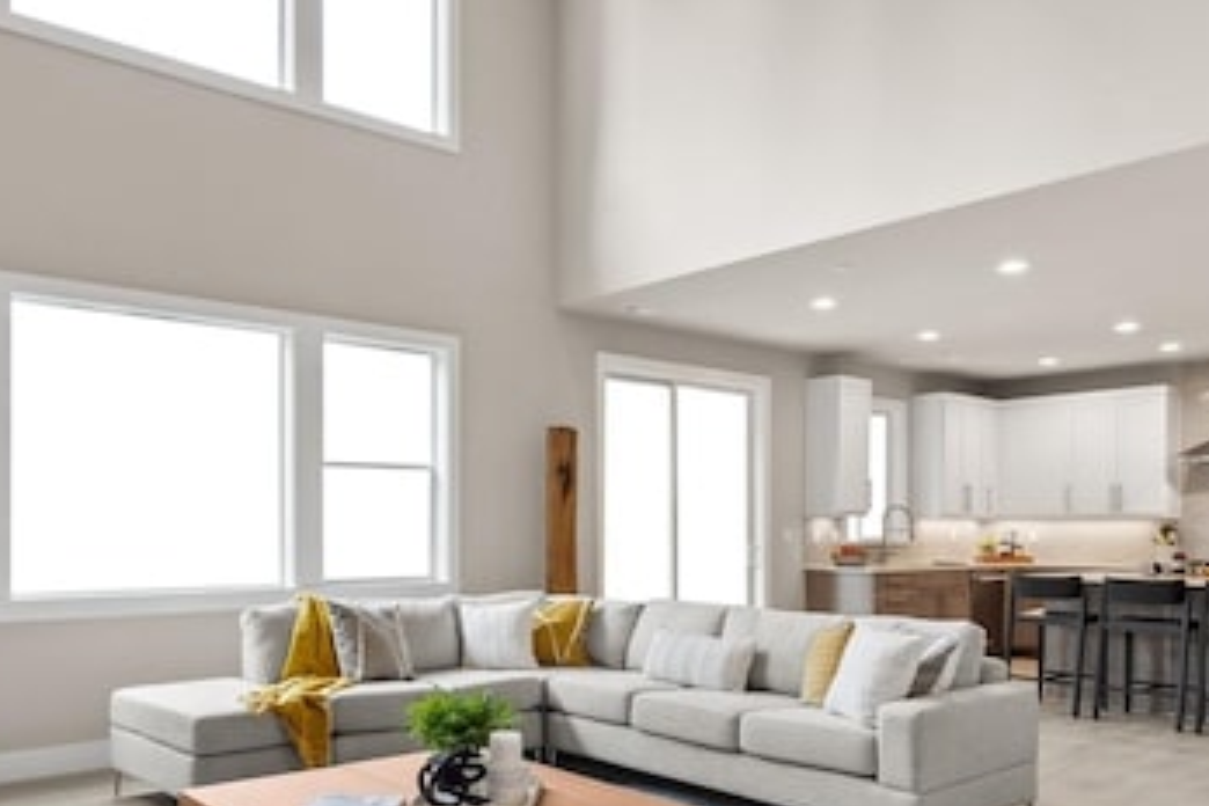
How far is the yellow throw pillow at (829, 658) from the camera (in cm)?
432.4
